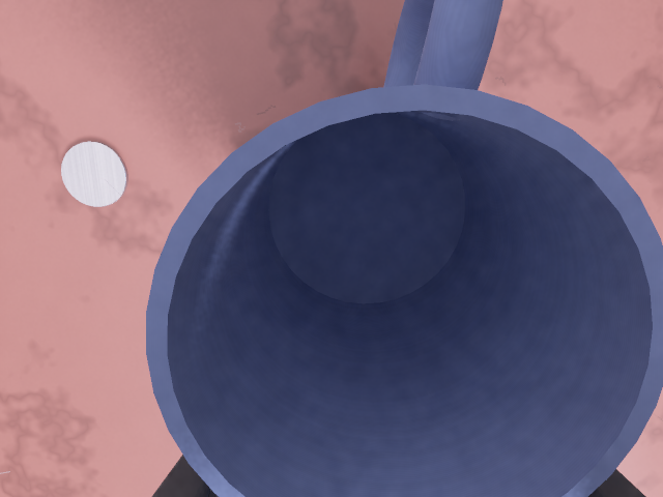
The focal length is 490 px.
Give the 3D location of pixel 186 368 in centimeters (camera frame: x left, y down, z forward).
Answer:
(2.3, 1.9, 7.7)

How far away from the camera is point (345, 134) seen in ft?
0.531

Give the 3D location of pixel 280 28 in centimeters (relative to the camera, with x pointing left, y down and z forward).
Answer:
(1.6, -7.1, 15.7)

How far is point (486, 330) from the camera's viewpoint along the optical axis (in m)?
0.123

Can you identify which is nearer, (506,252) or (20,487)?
(506,252)

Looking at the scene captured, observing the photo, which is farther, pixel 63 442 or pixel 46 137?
pixel 63 442

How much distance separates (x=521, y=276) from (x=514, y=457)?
0.043m

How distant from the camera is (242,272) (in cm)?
12.2

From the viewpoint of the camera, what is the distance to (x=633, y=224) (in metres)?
0.063

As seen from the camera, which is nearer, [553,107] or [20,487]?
[553,107]

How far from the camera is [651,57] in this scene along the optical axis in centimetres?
15.8

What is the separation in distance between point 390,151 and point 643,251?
4.19 inches

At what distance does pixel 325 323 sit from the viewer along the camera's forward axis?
0.507 feet

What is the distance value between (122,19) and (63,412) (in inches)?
5.95

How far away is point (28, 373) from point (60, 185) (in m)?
0.078

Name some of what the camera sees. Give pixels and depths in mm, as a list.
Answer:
- mug (410, 294): 176 mm
- coin (94, 174): 169 mm

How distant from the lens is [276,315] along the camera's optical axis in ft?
0.444

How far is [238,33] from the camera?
158 millimetres
